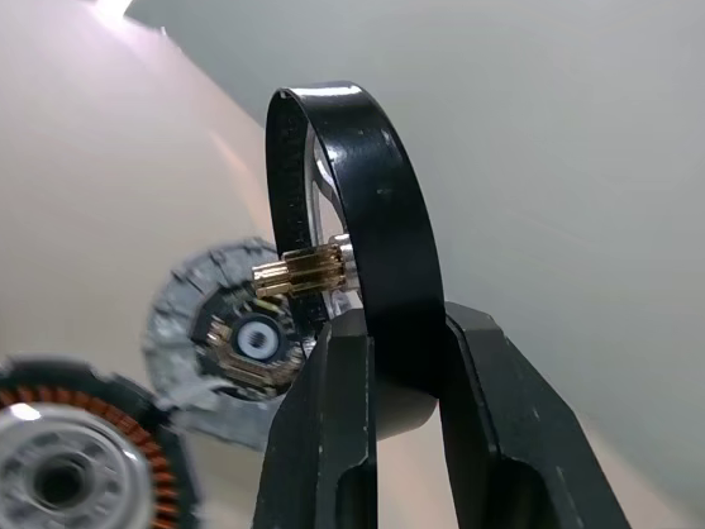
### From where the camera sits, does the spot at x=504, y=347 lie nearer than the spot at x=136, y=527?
Yes.

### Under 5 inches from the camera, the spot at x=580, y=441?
Yes.

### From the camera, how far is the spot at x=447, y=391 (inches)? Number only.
3.3

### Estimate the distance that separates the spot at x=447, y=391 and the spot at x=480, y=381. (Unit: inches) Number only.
0.6

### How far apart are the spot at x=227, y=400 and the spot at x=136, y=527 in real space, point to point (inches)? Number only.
2.1

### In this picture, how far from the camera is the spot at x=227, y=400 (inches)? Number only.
7.7

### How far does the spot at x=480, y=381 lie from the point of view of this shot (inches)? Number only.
2.8

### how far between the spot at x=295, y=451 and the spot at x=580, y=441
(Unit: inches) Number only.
1.4

